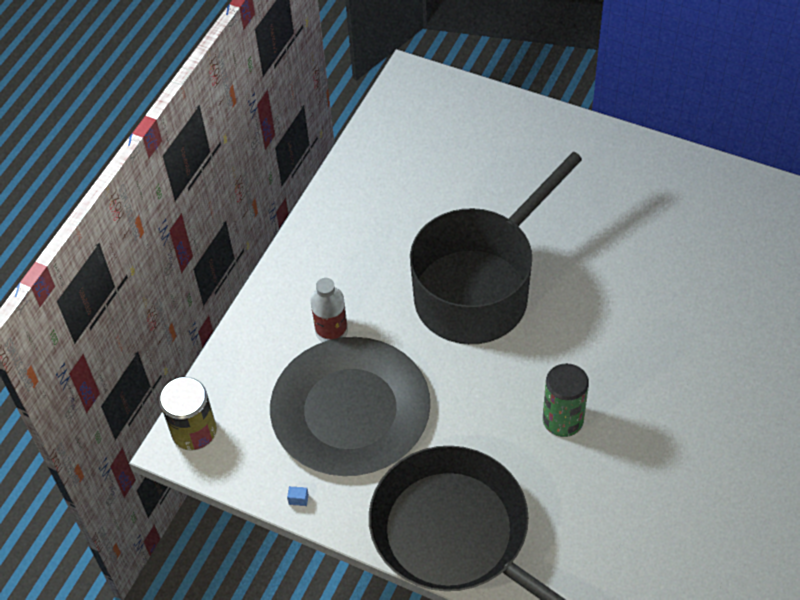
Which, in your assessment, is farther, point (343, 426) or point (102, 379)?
point (102, 379)

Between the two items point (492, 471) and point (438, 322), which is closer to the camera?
point (492, 471)

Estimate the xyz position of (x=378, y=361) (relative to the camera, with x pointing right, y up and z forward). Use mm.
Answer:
(-35, -101, 2304)

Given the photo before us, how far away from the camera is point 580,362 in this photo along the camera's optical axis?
7.547 feet

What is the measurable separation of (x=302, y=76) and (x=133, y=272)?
61.1 centimetres

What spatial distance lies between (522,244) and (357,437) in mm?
423

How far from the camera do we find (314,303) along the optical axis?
2.27 meters

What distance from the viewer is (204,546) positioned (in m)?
2.90

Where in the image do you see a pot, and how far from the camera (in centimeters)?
[477,268], 241.1 centimeters

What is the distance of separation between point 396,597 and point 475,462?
75.0cm

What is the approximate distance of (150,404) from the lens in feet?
8.68

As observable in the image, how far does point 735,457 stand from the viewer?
7.187ft

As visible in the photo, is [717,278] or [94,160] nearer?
[717,278]

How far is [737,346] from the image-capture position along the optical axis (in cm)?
230.6

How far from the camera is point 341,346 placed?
231.9 cm

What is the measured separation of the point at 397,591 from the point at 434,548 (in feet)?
2.45

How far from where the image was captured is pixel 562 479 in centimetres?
218.1

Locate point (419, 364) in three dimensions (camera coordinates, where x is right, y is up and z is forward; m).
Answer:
(0.032, -0.106, 2.310)

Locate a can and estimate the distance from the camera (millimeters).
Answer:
[188, 413], 2147 millimeters
